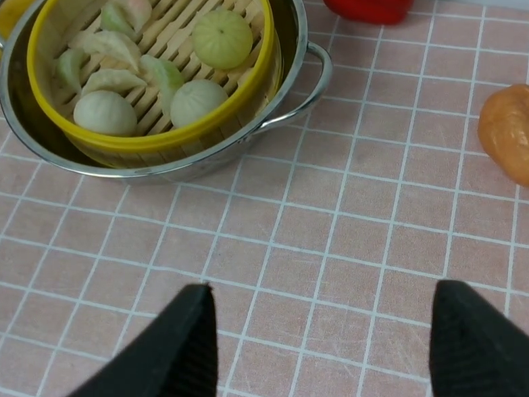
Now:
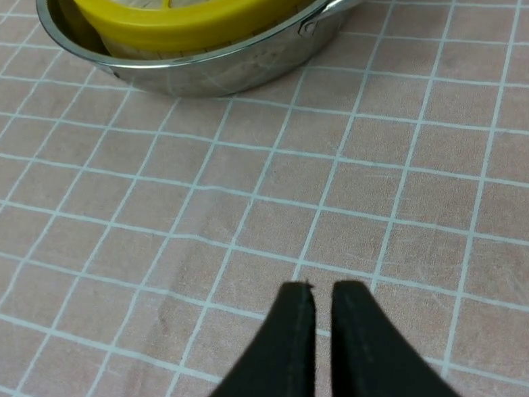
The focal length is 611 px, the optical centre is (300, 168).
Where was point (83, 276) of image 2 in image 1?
[59, 349]
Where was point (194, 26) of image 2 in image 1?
[150, 139]
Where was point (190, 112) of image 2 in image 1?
[143, 195]
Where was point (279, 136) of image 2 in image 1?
[221, 221]
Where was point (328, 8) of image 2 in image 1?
[264, 125]
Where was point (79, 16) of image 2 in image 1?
[40, 111]
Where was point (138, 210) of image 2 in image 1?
[102, 288]
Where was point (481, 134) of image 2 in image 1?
[383, 226]
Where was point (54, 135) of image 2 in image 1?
[18, 212]
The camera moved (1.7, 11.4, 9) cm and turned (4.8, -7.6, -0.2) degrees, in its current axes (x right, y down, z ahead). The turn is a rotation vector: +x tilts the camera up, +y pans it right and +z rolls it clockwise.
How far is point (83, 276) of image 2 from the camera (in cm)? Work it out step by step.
In image 1: (59, 349)
Lens distortion: small
Corrected for the turn = (59, 349) rotated by (-4.8, 7.6, 0.2) degrees = (143, 397)
Parallax in y = 397 - 276 = 121 px
Pixels from centre = 397 - 168 = 229 px
Depth = (focal length * move down - pixels from centre * move ahead) / parallax = (611 * 11.4 - 229 * 9) / 121 = (6965.4 - 2061) / 121 = 4904.4 / 121 = 40.5 cm
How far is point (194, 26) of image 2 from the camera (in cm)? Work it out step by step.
In image 1: (150, 139)
Lens distortion: small
Corrected for the turn = (150, 139) rotated by (-4.8, 7.6, 0.2) degrees = (234, 190)
Parallax in y = 190 - 26 = 164 px
Pixels from centre = 190 - 168 = 22 px
Depth = (focal length * move down - pixels from centre * move ahead) / parallax = (611 * 11.4 - 22 * 9) / 164 = (6965.4 - 198) / 164 = 6767.4 / 164 = 41.3 cm
